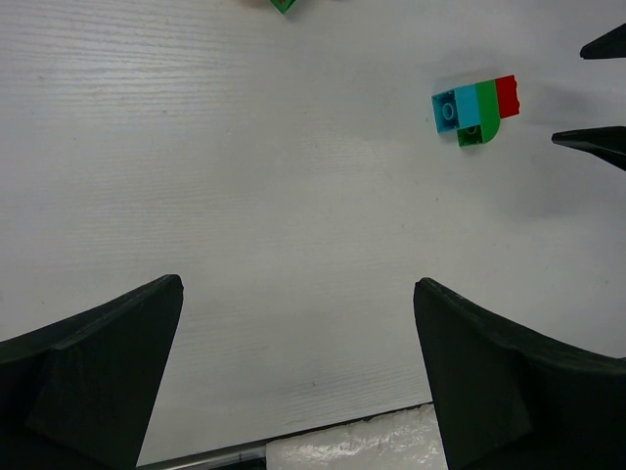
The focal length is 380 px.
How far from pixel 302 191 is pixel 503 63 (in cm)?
21.3

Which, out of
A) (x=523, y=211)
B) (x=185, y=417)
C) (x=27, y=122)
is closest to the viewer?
(x=27, y=122)

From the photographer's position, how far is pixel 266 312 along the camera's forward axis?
30.6 cm

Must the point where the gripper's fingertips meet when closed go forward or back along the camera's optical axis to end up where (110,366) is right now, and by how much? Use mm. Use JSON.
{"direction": "back", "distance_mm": 53}

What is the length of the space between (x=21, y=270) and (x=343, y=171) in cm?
24.0

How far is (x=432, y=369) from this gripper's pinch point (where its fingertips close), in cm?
5.8

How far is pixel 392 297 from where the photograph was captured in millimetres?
335

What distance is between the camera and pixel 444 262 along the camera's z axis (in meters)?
0.344

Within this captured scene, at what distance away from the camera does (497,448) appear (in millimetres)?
83

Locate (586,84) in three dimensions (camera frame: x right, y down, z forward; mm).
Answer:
(264, -149, 360)

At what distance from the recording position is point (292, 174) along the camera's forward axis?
0.296m

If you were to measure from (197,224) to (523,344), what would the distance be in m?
0.240

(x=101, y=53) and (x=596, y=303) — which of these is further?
(x=596, y=303)

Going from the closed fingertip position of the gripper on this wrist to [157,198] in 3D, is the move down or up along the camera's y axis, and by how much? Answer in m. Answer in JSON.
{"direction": "up", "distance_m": 0.047}

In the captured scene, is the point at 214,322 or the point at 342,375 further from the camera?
the point at 342,375

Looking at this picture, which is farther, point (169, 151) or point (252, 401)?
point (252, 401)

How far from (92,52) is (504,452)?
301mm

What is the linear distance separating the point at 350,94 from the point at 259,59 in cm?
7.4

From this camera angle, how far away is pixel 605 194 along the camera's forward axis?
38.5 cm

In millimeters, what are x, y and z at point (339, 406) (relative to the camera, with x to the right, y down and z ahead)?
(27, 146, 336)

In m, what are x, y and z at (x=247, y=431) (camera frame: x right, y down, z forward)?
(-0.051, 0.158, 0.316)

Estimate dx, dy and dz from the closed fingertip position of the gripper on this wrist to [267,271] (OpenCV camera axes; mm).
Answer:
(-27, 7, 152)

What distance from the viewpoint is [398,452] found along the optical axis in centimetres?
35.9

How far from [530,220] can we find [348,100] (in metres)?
0.213

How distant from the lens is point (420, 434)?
36.3cm

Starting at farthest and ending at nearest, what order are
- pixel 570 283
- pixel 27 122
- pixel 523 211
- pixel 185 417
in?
pixel 570 283
pixel 523 211
pixel 185 417
pixel 27 122

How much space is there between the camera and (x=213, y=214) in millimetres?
284
